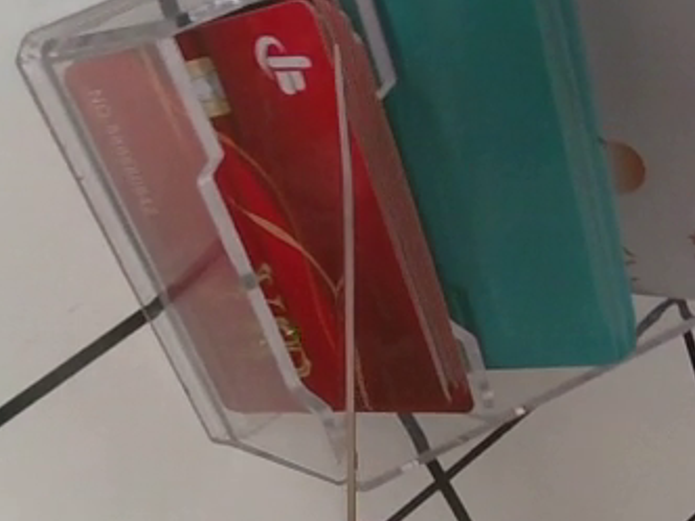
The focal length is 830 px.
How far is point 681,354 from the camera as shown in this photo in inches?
11.14

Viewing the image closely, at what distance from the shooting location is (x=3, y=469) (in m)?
0.18

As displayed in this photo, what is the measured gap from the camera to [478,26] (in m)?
0.14

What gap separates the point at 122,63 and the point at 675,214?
0.382ft

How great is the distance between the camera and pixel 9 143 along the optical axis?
16.5 cm

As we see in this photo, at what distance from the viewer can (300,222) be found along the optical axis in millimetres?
155

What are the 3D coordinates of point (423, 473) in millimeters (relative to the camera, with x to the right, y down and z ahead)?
(22, 63, 242)

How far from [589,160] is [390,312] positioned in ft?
0.15

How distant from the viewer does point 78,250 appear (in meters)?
0.18

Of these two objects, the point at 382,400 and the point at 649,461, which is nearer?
the point at 382,400

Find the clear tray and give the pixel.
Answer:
(95, 107)

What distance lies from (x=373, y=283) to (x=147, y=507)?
0.09 m

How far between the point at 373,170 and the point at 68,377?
8.8cm

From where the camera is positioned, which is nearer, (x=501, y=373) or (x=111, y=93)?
(x=111, y=93)

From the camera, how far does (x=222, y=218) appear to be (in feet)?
0.49

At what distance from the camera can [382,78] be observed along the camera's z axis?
0.466 feet

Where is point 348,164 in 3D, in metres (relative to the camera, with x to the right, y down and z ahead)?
(0.000, -0.017, 0.146)

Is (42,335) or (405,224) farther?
(42,335)
